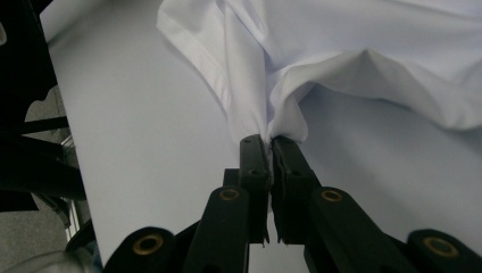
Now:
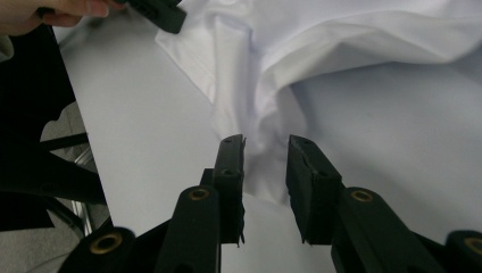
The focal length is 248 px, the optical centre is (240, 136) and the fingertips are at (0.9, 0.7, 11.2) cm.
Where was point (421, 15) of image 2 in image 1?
[434, 74]
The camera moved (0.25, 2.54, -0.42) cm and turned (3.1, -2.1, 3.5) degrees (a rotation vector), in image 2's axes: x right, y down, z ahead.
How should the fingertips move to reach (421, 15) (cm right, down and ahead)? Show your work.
Match in image 1: (434, 74)
Lens distortion: small
With the camera's turn undone = (434, 74) rotated by (-3.1, 2.1, -3.5) degrees = (442, 74)
Disparity in y = 74 − 15 = 59 px
Pixels from centre = 74 − 136 = -62 px
Depth = (focal length × move down − pixels from centre × move ahead) / disparity = (248 × 2.54 − (-62) × (-0.42)) / 59 = (629.92 − 26.04) / 59 = 603.88 / 59 = 10.2 cm
Right of the camera = (x − centre x) × depth / focal length = (421 − 240) × 10.2 / 248 = 7.4 cm
Down from the camera = (y − centre y) × depth / focal length = (15 − 136) × 10.2 / 248 = -5.0 cm
Offset = (right, down, depth) − fingertips = (7.4, -5.0, 10.2) − (0.9, 0.7, 11.2) = (6.5, -5.7, -1.0) cm
Between the fingers? no
